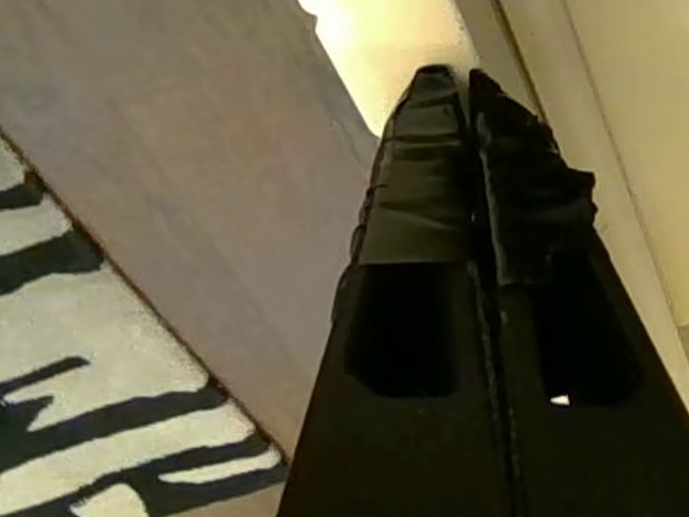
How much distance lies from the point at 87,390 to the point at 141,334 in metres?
0.09

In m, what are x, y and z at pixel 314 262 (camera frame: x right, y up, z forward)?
(-0.022, -0.002, 0.715)

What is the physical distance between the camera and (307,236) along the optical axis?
69.7 cm

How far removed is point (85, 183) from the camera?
664 mm

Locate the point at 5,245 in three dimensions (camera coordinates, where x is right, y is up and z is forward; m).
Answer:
(-0.253, 0.011, 0.702)

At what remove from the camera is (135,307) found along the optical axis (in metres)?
0.75

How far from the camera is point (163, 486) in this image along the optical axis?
0.91 metres

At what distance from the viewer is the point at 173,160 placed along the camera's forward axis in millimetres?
648

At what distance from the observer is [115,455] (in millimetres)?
880

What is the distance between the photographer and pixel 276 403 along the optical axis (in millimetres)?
834

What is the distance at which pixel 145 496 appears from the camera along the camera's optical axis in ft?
3.03

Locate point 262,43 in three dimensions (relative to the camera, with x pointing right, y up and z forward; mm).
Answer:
(-52, 137, 582)

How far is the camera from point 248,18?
56.9 centimetres
